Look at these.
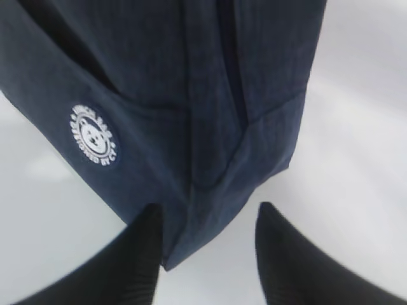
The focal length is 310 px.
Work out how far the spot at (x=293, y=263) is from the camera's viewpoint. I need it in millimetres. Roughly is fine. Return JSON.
{"answer_mm": 78}
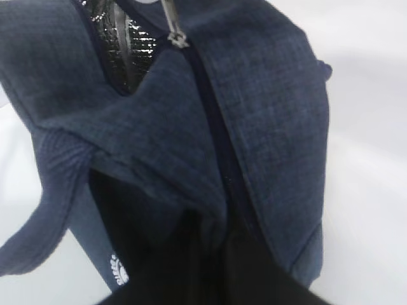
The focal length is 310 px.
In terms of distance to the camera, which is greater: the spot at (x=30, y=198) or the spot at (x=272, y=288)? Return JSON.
{"answer": "spot at (x=30, y=198)"}
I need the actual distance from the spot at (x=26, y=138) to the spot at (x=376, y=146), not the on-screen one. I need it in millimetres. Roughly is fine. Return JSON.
{"answer_mm": 381}
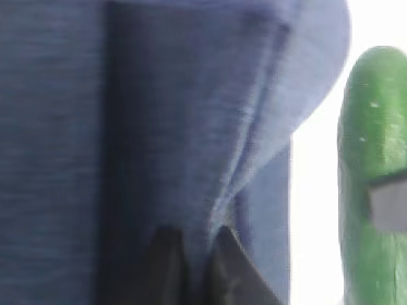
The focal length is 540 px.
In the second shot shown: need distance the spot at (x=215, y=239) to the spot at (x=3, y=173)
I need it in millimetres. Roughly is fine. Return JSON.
{"answer_mm": 340}
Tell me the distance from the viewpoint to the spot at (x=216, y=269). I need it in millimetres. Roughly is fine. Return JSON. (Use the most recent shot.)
{"answer_mm": 99}
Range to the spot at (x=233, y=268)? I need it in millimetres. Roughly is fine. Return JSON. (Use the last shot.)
{"answer_mm": 98}
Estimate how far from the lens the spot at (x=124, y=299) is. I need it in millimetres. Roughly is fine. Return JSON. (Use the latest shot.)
{"answer_mm": 88}
